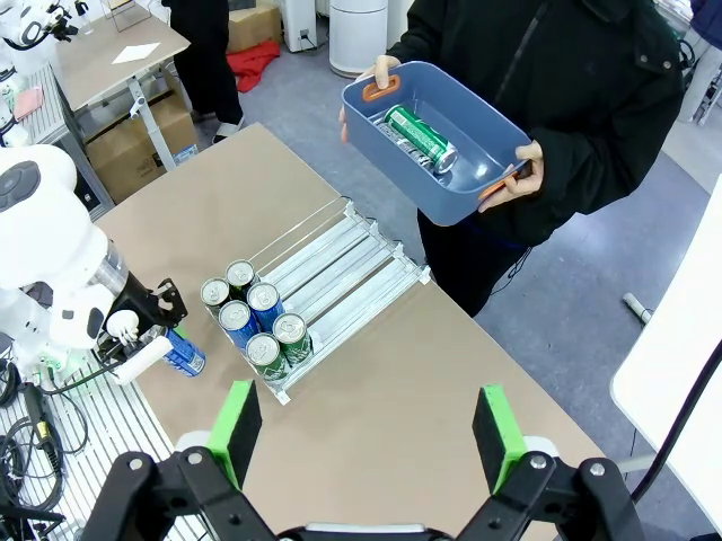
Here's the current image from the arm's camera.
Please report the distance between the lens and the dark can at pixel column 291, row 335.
About 61.0 cm.

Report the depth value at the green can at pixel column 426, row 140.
About 64.1 cm.

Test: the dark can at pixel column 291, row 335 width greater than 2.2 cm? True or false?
True.

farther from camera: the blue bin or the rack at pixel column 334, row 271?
The rack.

